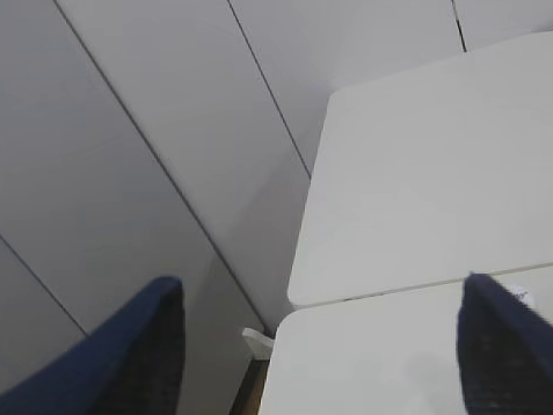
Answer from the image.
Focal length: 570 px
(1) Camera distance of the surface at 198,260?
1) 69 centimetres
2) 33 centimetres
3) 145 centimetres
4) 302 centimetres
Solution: 3) 145 centimetres
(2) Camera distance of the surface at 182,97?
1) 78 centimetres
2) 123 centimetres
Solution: 2) 123 centimetres
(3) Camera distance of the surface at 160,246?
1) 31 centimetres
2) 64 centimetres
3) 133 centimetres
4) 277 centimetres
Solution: 3) 133 centimetres
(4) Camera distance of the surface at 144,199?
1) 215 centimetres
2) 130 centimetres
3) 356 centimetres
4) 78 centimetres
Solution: 2) 130 centimetres
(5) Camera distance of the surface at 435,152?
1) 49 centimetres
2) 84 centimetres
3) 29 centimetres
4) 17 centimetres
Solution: 2) 84 centimetres
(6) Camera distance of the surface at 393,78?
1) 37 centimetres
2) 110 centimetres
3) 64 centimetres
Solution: 2) 110 centimetres
